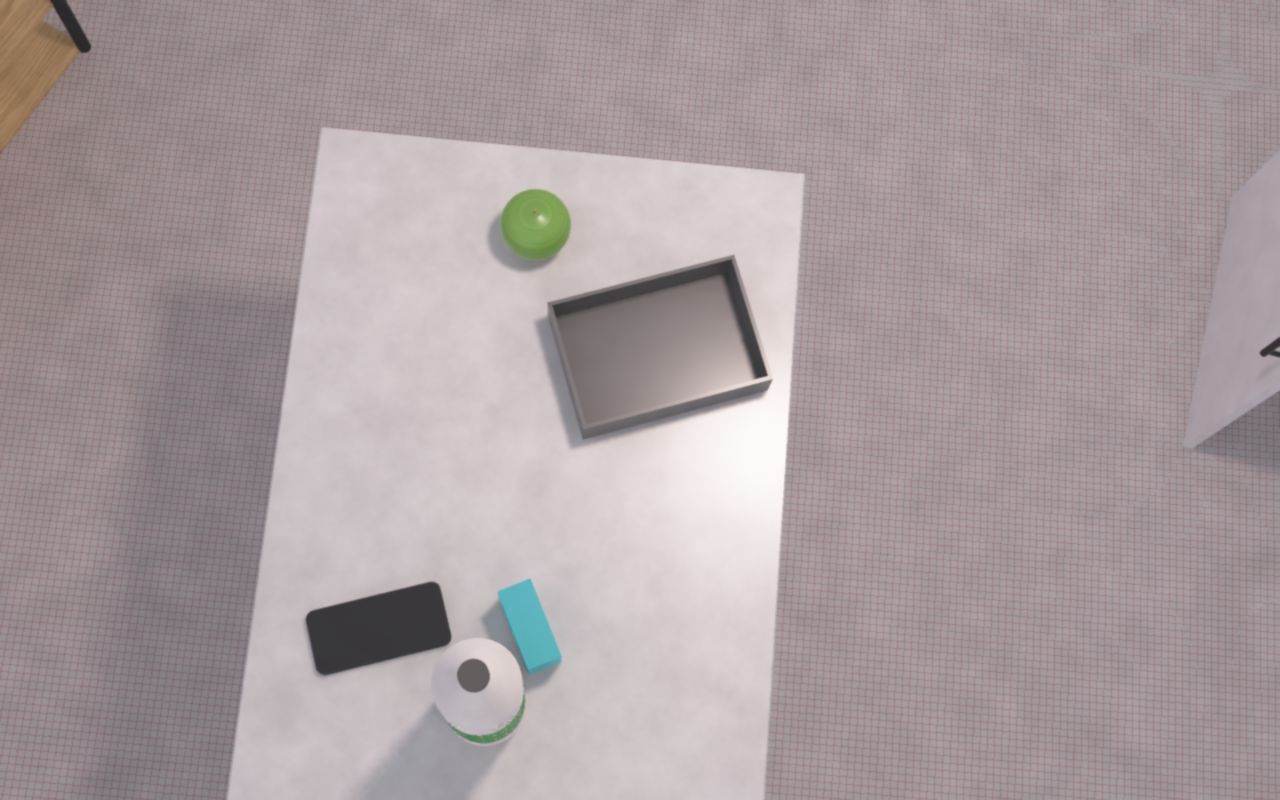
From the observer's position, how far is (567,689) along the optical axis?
1964 mm

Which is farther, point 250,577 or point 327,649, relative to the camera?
point 250,577

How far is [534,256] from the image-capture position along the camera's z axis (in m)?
2.044

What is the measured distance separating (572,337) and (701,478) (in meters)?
0.221

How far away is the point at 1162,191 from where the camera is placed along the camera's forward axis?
2.872 metres

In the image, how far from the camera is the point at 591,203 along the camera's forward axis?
6.923ft

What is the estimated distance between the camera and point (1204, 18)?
2955 millimetres

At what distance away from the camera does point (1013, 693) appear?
265.4cm

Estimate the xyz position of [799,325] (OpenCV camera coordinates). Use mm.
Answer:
(249, -116, 2786)

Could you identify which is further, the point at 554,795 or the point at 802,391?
the point at 802,391

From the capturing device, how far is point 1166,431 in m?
2.769

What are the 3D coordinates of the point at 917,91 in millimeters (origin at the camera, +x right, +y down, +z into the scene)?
(450, -500, 2897)

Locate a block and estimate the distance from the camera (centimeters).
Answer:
(529, 626), 192.3 centimeters

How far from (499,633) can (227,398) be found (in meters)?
0.913

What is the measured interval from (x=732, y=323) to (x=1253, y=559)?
1.101 metres

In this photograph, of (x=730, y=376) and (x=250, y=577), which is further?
(x=250, y=577)

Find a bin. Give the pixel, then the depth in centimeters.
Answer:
(659,346), 206.6 centimeters

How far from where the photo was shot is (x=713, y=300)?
2083 mm

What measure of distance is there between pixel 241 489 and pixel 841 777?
98.7 cm
